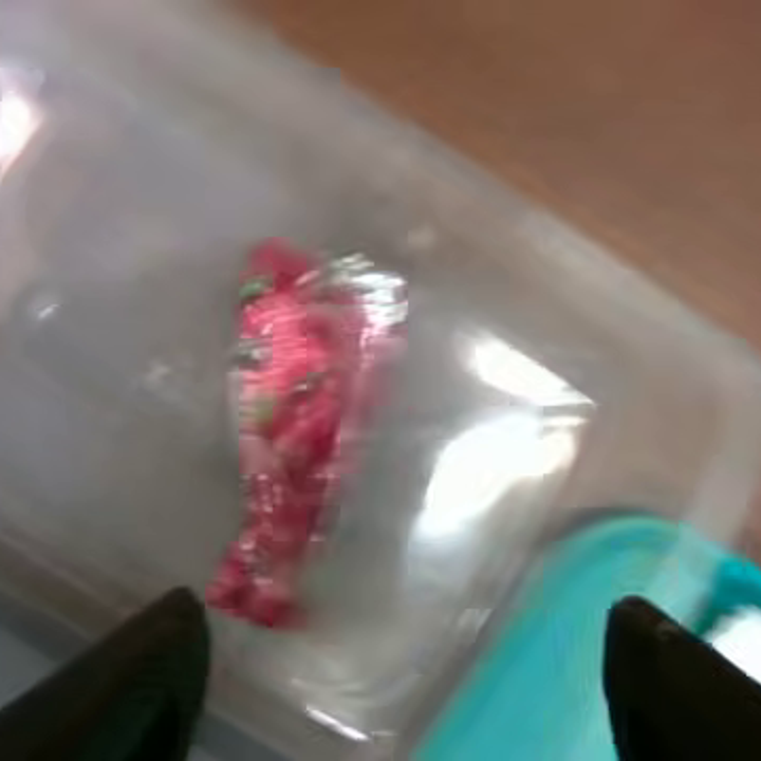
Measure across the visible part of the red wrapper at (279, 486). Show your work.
Actual span ≈ 13.9 cm
Edge pixels: (249, 619), (332, 261)
Apparent span = √((332 − 249)² + (619 − 261)²) = 367 px
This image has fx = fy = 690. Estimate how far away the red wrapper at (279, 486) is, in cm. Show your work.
Distance from the camera = focal length × actual span / apparent span = 690 × 13.9 / 367 = 26.1 cm
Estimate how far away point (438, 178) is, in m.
0.272
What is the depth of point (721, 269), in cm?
28.2
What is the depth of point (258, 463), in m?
0.249
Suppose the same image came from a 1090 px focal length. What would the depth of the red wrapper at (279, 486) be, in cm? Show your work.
Distance from the camera = focal length × actual span / apparent span = 1090 × 13.9 / 367 = 41.3 cm
